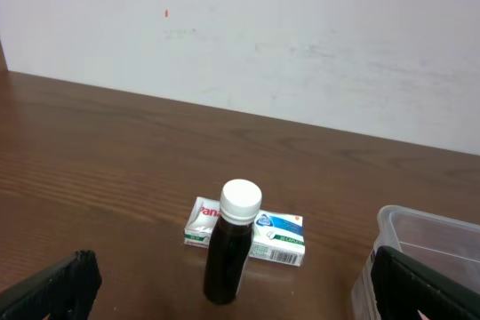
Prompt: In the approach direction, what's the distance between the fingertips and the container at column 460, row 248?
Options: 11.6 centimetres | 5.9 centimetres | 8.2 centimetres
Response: 11.6 centimetres

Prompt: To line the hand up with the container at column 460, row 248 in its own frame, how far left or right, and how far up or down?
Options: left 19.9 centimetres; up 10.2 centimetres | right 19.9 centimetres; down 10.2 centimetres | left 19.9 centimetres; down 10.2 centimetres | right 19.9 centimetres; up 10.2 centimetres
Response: right 19.9 centimetres; down 10.2 centimetres

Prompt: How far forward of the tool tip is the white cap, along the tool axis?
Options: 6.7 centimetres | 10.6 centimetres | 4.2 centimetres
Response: 10.6 centimetres

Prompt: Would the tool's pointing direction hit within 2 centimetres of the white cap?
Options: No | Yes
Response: No

